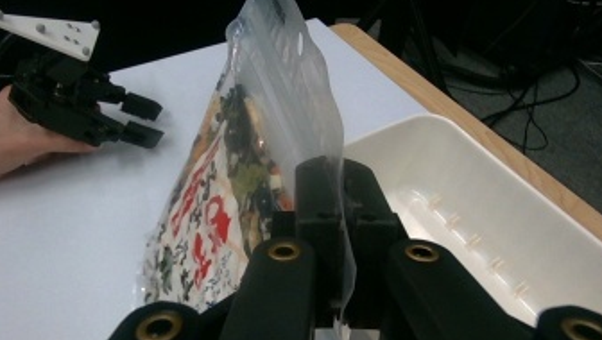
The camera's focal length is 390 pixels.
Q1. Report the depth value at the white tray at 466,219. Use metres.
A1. About 0.344 m

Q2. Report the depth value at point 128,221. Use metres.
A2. About 0.367 m

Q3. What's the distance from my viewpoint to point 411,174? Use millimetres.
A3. About 378 mm

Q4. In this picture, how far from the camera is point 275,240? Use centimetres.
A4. About 7.6 cm

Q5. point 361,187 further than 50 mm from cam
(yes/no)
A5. Yes

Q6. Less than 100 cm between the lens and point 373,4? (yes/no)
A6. No

